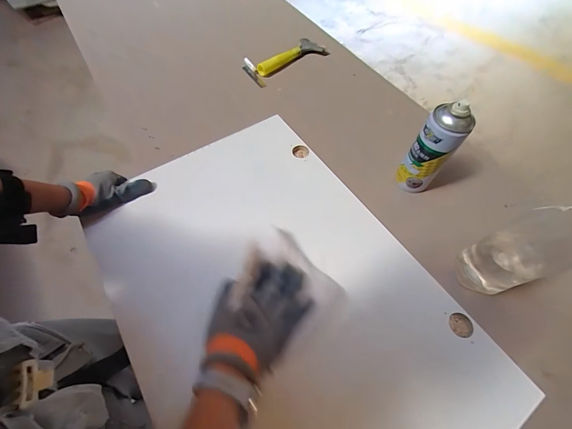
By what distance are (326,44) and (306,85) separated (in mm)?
121

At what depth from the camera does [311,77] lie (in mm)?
829

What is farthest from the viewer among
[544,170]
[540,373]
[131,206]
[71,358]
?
[544,170]

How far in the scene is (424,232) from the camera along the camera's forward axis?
1.868ft

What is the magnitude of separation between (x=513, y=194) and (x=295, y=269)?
45.1cm

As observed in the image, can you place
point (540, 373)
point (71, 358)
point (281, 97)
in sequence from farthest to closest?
point (540, 373)
point (281, 97)
point (71, 358)

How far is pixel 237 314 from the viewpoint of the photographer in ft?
1.152

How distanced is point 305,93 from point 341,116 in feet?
0.453

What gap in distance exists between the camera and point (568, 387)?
120.3cm

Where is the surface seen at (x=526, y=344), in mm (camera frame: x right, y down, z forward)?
(1123, 607, 1276)

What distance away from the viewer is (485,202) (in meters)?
0.535

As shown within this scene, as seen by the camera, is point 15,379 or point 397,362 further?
point 397,362

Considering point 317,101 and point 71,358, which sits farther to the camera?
point 317,101

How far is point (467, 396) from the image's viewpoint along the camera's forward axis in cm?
35.7

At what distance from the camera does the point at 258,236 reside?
45.6cm

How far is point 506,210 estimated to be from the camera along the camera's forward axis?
530mm

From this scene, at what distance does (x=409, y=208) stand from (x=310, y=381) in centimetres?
38.2

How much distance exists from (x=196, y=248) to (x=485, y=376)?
459 mm

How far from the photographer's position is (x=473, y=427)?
341 millimetres

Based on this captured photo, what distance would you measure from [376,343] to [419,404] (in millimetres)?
85

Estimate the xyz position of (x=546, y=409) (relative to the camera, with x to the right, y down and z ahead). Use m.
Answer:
(1.180, 0.884, 1.238)

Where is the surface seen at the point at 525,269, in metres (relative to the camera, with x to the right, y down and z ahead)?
(0.329, 0.076, 0.375)

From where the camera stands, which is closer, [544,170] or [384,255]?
[384,255]
